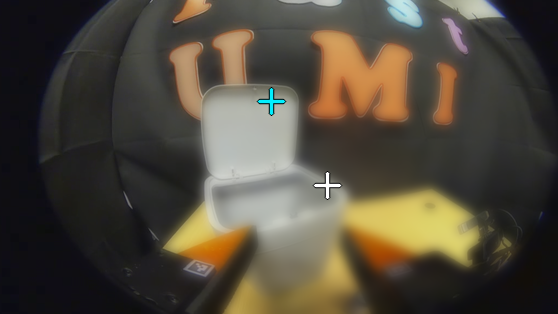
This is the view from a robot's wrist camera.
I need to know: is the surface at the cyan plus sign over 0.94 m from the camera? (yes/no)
No.

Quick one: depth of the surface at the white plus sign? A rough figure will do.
0.35 m.

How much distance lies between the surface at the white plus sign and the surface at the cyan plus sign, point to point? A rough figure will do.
0.25 m.

